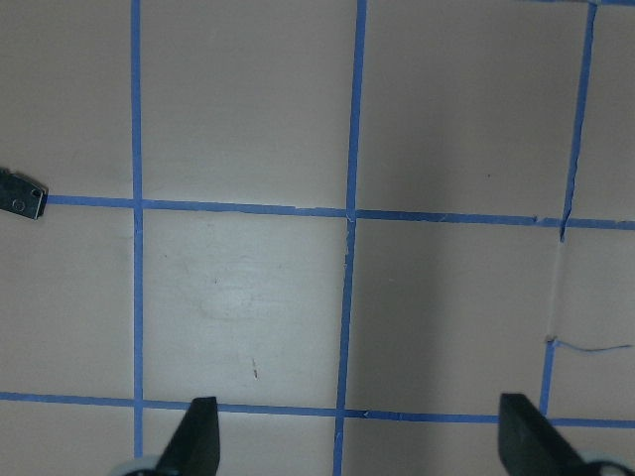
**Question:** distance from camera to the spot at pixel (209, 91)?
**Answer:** 49.9cm from the camera.

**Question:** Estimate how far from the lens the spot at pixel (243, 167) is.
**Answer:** About 51.0cm from the camera.

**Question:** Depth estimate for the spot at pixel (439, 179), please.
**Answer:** It's 51.1cm away.

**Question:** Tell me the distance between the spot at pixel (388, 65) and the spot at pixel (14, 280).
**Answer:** Roughly 48.7cm.

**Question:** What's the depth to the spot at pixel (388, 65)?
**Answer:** Depth: 49.4cm.

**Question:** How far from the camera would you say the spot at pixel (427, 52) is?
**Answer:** It's roughly 49.2cm from the lens.

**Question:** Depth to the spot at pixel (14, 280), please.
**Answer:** Roughly 52.9cm.

